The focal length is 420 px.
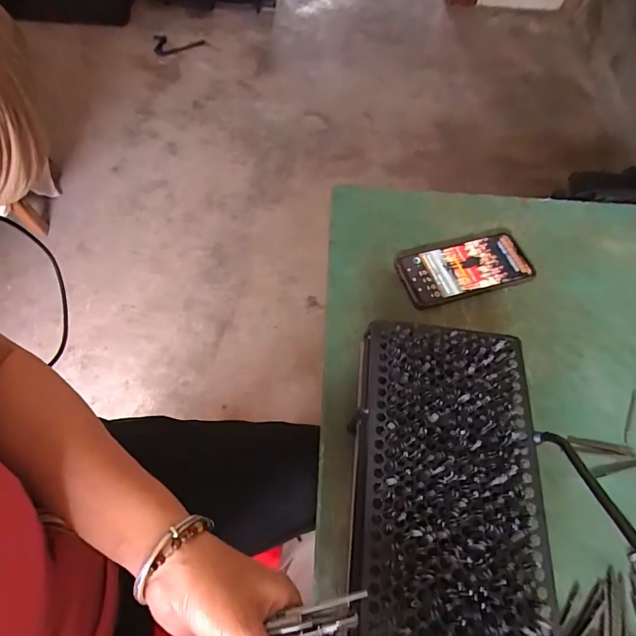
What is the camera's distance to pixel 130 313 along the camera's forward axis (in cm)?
120.2

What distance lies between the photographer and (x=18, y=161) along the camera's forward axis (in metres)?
1.158

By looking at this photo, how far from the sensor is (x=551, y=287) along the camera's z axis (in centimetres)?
55.4

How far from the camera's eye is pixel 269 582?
0.821ft

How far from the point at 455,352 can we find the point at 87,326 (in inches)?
44.80

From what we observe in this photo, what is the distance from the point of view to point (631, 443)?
447mm

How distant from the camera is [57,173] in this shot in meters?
1.417

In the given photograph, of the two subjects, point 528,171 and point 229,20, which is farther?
point 229,20

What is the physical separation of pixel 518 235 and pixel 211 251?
911 mm

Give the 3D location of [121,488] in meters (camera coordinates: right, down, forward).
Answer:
(-0.128, 0.111, 0.255)

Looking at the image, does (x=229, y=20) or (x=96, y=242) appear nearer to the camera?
(x=96, y=242)

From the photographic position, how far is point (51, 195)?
4.583 ft

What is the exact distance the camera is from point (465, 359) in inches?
15.24

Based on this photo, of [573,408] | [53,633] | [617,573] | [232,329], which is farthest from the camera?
[232,329]

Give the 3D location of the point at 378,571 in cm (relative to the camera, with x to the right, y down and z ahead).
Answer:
(4.4, 18.7, 29.6)

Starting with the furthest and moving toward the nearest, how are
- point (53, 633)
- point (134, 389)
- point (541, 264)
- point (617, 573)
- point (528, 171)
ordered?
point (528, 171) > point (134, 389) > point (541, 264) > point (617, 573) > point (53, 633)

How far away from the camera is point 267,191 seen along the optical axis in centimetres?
140.6

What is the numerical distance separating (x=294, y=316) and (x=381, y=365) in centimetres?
83.7

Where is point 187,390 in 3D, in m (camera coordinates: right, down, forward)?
(-0.347, 0.193, 1.065)

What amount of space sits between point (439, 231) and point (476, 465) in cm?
33.1

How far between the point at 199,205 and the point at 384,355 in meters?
1.165

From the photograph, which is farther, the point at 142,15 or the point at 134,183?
the point at 142,15

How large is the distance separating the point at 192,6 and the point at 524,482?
2428 millimetres
